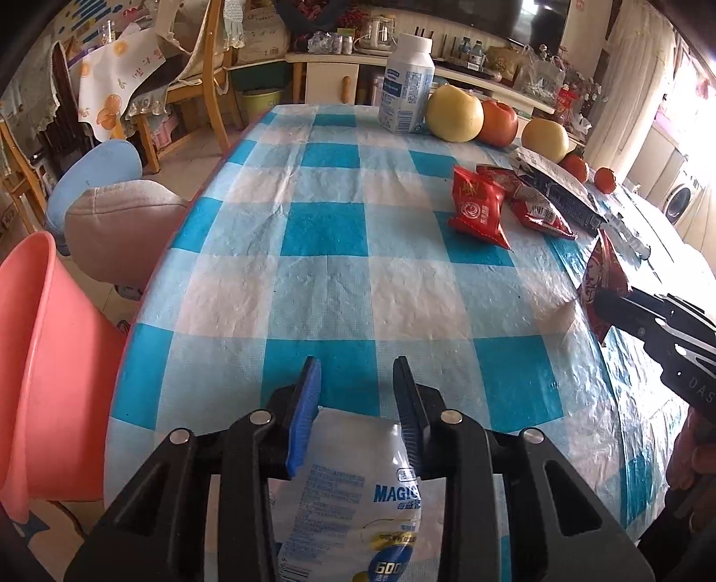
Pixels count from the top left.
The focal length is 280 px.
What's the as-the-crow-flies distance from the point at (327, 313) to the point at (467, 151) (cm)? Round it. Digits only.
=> 29
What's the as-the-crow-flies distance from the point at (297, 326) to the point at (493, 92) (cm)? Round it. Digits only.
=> 161
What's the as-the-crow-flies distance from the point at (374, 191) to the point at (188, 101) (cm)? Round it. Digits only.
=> 180
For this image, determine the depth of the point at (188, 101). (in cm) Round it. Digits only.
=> 113
